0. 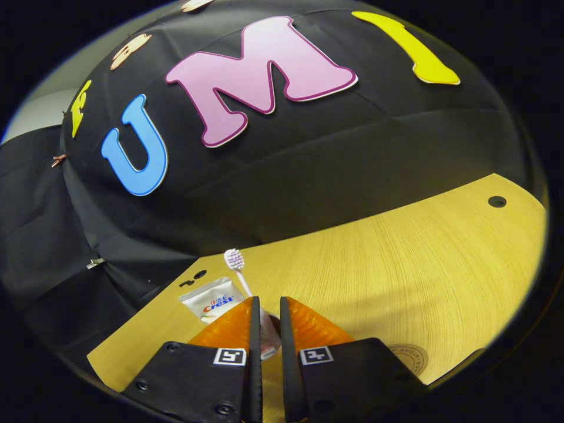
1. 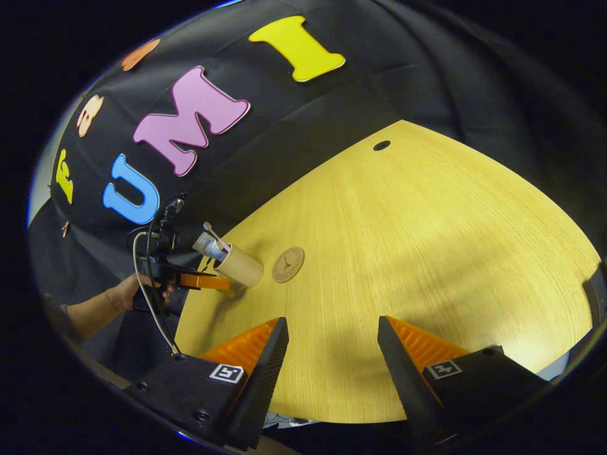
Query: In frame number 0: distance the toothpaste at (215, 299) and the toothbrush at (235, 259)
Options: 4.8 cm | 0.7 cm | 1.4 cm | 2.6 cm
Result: 4.8 cm
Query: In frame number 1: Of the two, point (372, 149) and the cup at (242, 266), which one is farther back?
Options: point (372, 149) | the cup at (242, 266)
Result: point (372, 149)
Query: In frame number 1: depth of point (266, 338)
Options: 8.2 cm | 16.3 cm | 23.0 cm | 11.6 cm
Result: 11.6 cm
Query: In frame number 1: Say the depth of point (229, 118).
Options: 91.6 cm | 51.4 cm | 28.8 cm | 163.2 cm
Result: 51.4 cm
